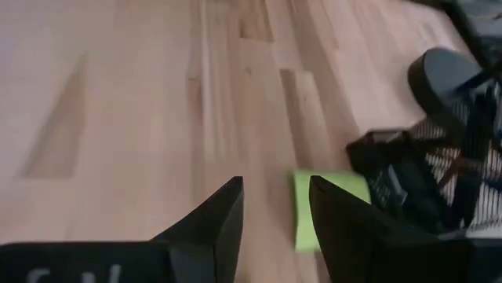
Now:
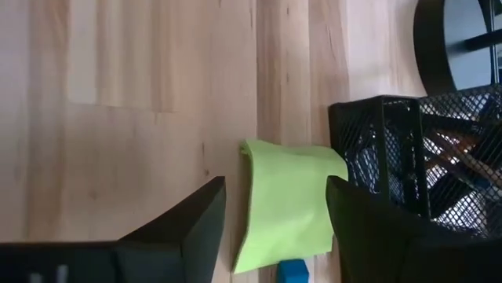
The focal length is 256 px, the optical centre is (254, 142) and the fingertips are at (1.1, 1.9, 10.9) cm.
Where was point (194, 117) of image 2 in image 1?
[259, 160]
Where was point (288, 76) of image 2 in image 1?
[312, 134]
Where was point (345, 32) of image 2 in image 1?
[347, 101]
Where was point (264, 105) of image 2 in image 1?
[299, 152]
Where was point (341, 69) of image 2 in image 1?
[350, 124]
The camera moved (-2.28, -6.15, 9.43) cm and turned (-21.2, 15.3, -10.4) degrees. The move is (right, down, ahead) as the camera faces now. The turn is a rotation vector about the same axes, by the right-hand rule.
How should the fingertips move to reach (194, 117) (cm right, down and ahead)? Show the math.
Same point in image 1: (259, 160)
Lens distortion: small
Without the rotation = (259, 160) rotated by (21.2, -15.3, 10.4) degrees = (193, 56)
Parallax in y = 56 - 117 = -61 px
Pixels from centre = 56 - 142 = -86 px
Depth = (focal length × move down - pixels from centre × move ahead) / parallax = (256 × (-6.15) - (-86) × 9.43) / (-61) = (-1574.4 - (-810.98)) / (-61) = -763.42 / (-61) = 12.5 cm
Right of the camera = (x - centre x) × depth / focal length = (194 - 254) × 12.5 / 256 = -2.9 cm
Down from the camera = (y - centre y) × depth / focal length = (117 - 142) × 12.5 / 256 = -1.2 cm
Offset = (right, down, depth) - fingertips = (-2.9, -1.2, 12.5) - (1.1, 1.9, 10.9) = (-4.0, -3.1, 1.6) cm
Between the fingers? no
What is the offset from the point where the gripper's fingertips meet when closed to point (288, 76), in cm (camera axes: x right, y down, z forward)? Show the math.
Same point in image 1: (312, 134)
Lens distortion: small
Without the rotation = (312, 134) rotated by (21.2, -15.3, 10.4) degrees = (254, 40)
Parallax in y = 40 - 76 = -36 px
Pixels from centre = 40 - 142 = -102 px
Depth = (focal length × move down - pixels from centre × move ahead) / parallax = (256 × (-6.15) - (-102) × 9.43) / (-36) = (-1574.4 - (-961.86)) / (-36) = -612.54 / (-36) = 17.0 cm
Right of the camera = (x - centre x) × depth / focal length = (288 - 254) × 17.0 / 256 = 2.3 cm
Down from the camera = (y - centre y) × depth / focal length = (76 - 142) × 17.0 / 256 = -4.4 cm
Offset = (right, down, depth) - fingertips = (2.3, -4.4, 17.0) - (1.1, 1.9, 10.9) = (1.2, -6.3, 6.1) cm
Between the fingers? no
